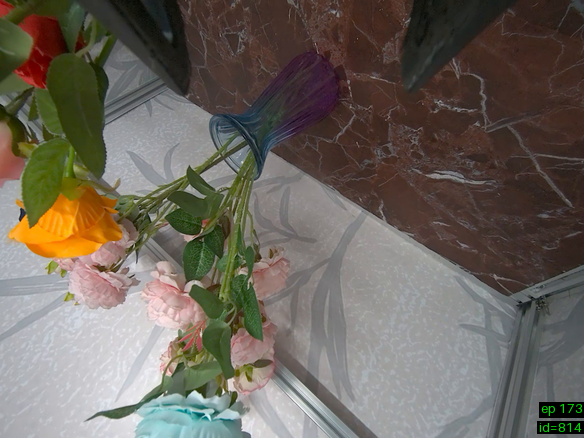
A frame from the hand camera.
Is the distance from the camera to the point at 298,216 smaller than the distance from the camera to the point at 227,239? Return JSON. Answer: {"result": false}
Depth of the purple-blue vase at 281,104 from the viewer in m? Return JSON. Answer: {"result_m": 0.374}
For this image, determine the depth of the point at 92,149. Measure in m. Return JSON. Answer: {"result_m": 0.172}
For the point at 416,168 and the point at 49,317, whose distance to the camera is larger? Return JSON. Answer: {"result": "point at 49,317"}
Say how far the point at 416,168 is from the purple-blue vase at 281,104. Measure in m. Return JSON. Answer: {"result_m": 0.263}
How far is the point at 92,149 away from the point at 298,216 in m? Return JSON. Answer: {"result_m": 0.494}
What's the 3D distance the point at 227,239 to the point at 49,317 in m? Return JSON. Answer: {"result_m": 0.484}
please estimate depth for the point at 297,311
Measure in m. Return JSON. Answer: {"result_m": 0.523}
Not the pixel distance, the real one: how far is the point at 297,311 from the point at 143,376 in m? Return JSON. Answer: {"result_m": 0.307}
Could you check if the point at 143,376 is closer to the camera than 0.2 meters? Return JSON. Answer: {"result": false}
